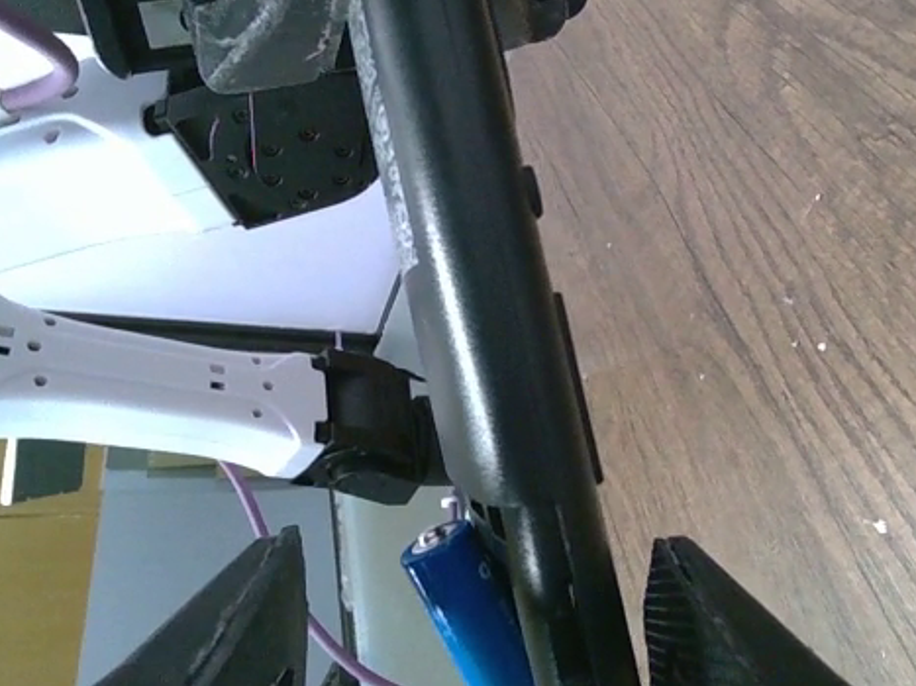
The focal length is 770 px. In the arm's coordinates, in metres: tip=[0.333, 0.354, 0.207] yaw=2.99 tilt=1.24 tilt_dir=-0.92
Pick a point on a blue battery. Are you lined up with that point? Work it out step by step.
Blue battery: pixel (461, 585)
Spot straight below the gripper: (503, 581)
Offset right in the picture ~ 0.003 m
Offset up in the picture ~ 0.000 m
Picture right, in the arm's axes = (cos(yaw), sin(yaw)) = (cos(2.99), sin(2.99)) = (-0.989, 0.151)
Picture up, in the arm's axes = (-sin(yaw), cos(yaw)) = (-0.151, -0.989)
Move = offset right * picture right + offset up * picture up = 0.003 * (-0.989, 0.151) + 0.000 * (-0.151, -0.989) = (-0.003, 0.000) m
New position = tip + move = (0.333, 0.354) + (-0.003, 0.000) = (0.330, 0.354) m
Distance to move = sqrt((-0.003)**2 + 0.000**2) = 0.003 m
Lined up (within 0.02 m)? 0.003 < 0.02, so yes
